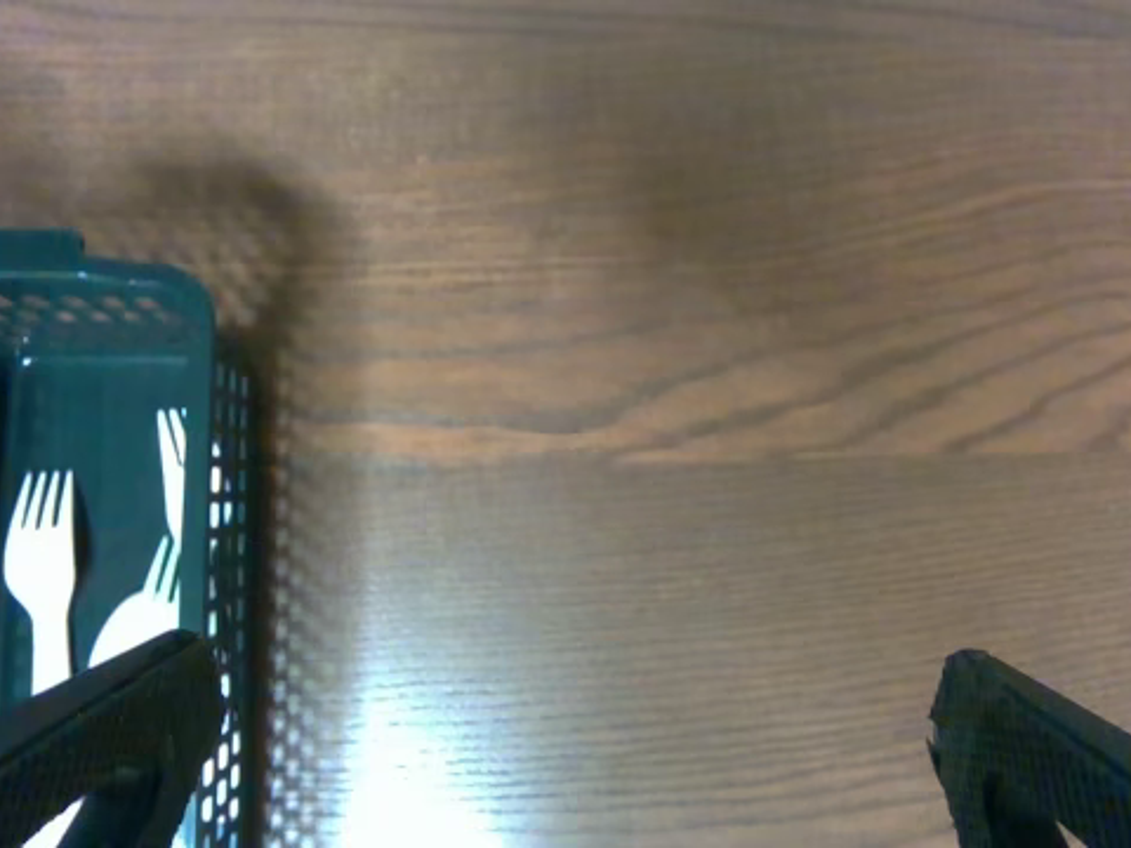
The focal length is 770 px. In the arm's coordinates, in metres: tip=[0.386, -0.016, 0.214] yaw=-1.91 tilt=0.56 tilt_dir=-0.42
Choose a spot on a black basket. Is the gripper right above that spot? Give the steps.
Black basket: pixel (15, 349)
Spot straight below the gripper: (545, 574)
Offset right in the picture ≈ -0.212 m
Offset up in the picture ≈ 0.087 m
Picture right, in the arm's axes = (cos(yaw), sin(yaw)) = (cos(-1.91), sin(-1.91)) = (-0.333, -0.943)
Picture up, in the arm's axes = (-sin(yaw), cos(yaw)) = (0.943, -0.333)
Move = offset right * picture right + offset up * picture up = -0.212 * (-0.333, -0.943) + 0.087 * (0.943, -0.333) = (0.153, 0.171) m
Target = tip + move = (0.386, -0.016) + (0.153, 0.171) = (0.539, 0.155) m
Length of the move = sqrt(0.153^2 + 0.171^2) = 0.229 m
Lined up (within 0.02 m)? 0.229 >= 0.02, so no
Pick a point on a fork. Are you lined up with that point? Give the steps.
Fork: pixel (41, 533)
Spot straight below the gripper: (545, 574)
Offset right in the picture ≈ -0.199 m
Offset up in the picture ≈ 0.015 m
Picture right, in the arm's axes = (cos(yaw), sin(yaw)) = (cos(-1.91), sin(-1.91)) = (-0.333, -0.943)
Picture up, in the arm's axes = (-sin(yaw), cos(yaw)) = (0.943, -0.333)
Move = offset right * picture right + offset up * picture up = -0.199 * (-0.333, -0.943) + 0.015 * (0.943, -0.333) = (0.080, 0.183) m
Target = tip + move = (0.386, -0.016) + (0.080, 0.183) = (0.466, 0.167) m
Length of the move = sqrt(0.080^2 + 0.183^2) = 0.200 m
Lined up (within 0.02 m)? 0.200 >= 0.02, so no
